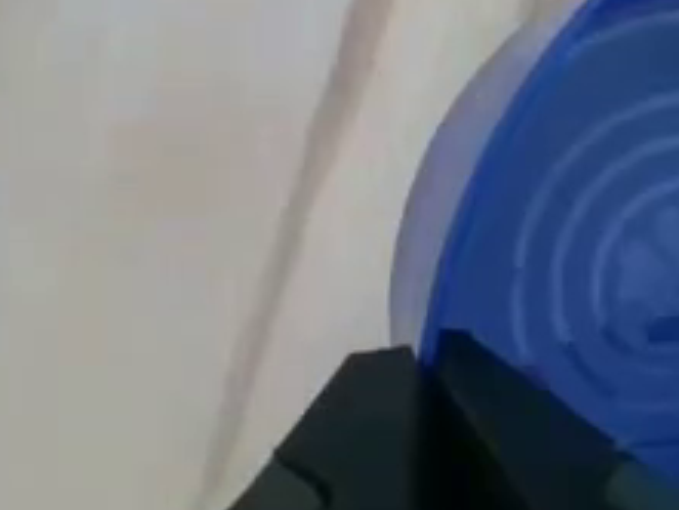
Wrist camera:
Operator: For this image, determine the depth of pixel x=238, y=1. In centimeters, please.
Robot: Approximately 28 centimeters.
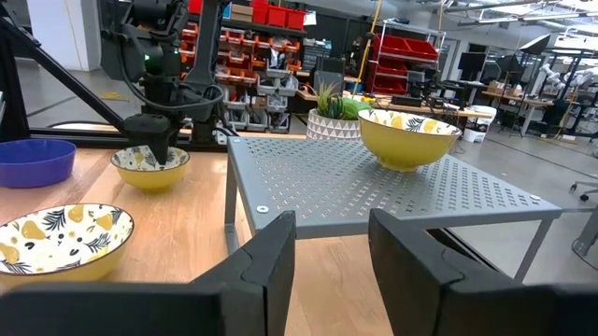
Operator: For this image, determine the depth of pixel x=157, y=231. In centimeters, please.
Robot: Approximately 41 centimeters.
